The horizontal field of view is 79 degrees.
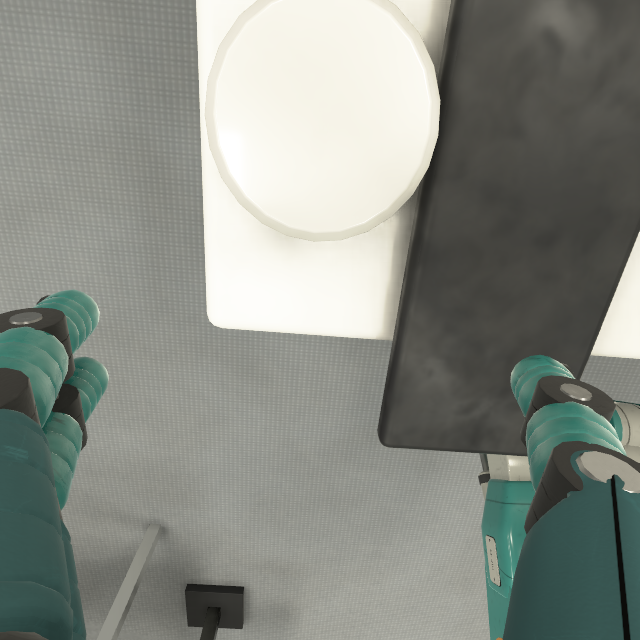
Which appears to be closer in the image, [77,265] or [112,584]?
[77,265]

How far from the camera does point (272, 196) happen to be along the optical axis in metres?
0.146

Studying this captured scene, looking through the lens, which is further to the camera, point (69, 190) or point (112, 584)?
point (112, 584)

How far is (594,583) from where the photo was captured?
0.054 m

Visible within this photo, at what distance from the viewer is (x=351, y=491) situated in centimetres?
131.7

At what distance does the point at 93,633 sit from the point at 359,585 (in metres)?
1.142

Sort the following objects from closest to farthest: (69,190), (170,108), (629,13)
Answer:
(629,13) < (170,108) < (69,190)

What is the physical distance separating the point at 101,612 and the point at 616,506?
2.112 m

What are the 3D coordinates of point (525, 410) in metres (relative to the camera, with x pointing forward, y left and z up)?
(0.116, -0.061, -0.027)

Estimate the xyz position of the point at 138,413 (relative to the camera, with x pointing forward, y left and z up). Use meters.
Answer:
(1.191, 0.556, -0.286)

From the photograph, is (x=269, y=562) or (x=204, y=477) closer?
(x=204, y=477)

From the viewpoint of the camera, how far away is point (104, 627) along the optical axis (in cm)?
107.3

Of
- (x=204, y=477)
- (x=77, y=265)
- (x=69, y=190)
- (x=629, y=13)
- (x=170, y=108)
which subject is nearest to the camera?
(x=629, y=13)

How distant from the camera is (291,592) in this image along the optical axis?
1.524 m

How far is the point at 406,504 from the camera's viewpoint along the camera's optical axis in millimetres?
1340

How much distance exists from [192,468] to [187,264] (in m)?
0.690

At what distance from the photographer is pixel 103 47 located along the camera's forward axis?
2.704ft

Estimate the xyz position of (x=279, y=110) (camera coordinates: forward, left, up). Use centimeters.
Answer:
(13.5, 1.4, 7.3)

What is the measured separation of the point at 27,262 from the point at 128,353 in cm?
33.8

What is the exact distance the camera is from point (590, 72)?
191 millimetres

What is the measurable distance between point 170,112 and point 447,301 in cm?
88.3

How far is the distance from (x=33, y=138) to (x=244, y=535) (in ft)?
4.432

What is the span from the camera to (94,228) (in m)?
0.972
